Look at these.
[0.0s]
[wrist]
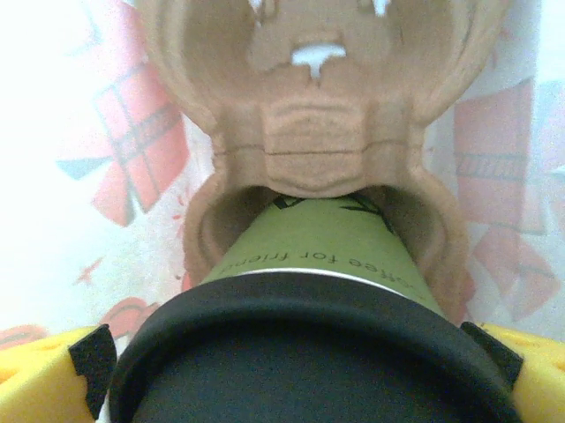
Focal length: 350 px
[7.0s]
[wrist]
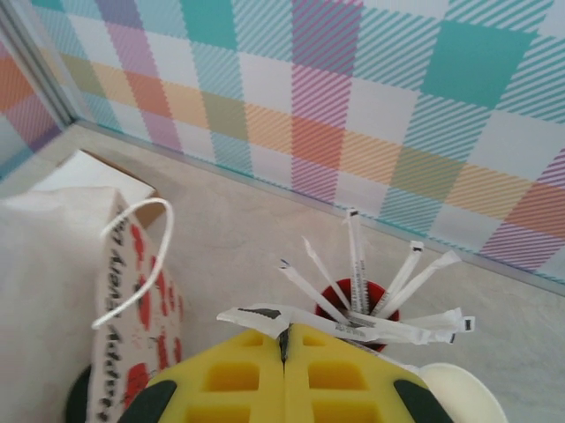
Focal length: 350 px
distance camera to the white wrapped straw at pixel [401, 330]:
335 millimeters
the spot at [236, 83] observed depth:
555 millimeters
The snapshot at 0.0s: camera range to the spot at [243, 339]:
63 millimeters
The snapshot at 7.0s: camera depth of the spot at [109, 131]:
823 millimeters
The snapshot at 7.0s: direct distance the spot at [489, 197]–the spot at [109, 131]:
798 millimeters
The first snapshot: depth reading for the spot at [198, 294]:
69 millimeters
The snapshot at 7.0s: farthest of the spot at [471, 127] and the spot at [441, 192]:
The spot at [441, 192]
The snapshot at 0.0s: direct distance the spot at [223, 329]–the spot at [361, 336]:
26 millimeters
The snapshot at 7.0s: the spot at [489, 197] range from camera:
502 millimeters
